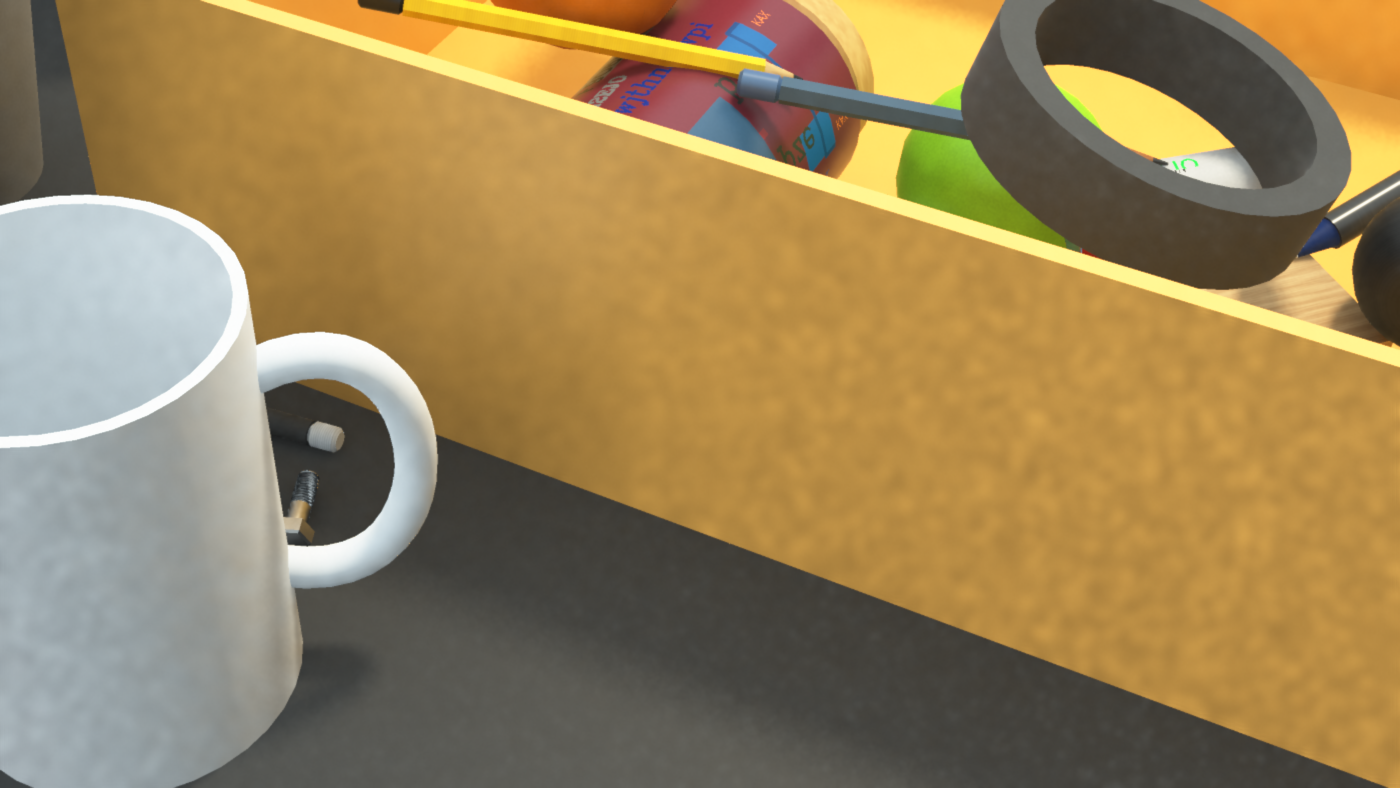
- I'd like to know which is nearer the camera: the mug located at <157, 496> or the spot at pixel <74, 186>. Reply in plain English.
- Of the mug located at <157, 496> and the spot at pixel <74, 186>, the camera is closer to the mug located at <157, 496>.
- Which is farther out, the pencil located at <575, 35> or the spot at pixel <1049, 114>? Reply in plain English.
- Depth comparison of the pencil located at <575, 35> and the spot at pixel <1049, 114>: the farther is the pencil located at <575, 35>.
- I want to know how far the bolt located at <301, 510> is from the camera. Give it in inches. Reply in plain English.
- The bolt located at <301, 510> appears at a camera distance of 20 inches.
- What is the distance between the camera and the spot at pixel <532, 277>, in inches? Reply in plain English.
- The distance from the camera to the spot at pixel <532, 277> is 19 inches.
- Farther one, the spot at pixel <1031, 67> or the spot at pixel <730, 5>? Reply in plain English.
- Looking at the spot at pixel <1031, 67> and the spot at pixel <730, 5>, the one further back is the spot at pixel <730, 5>.
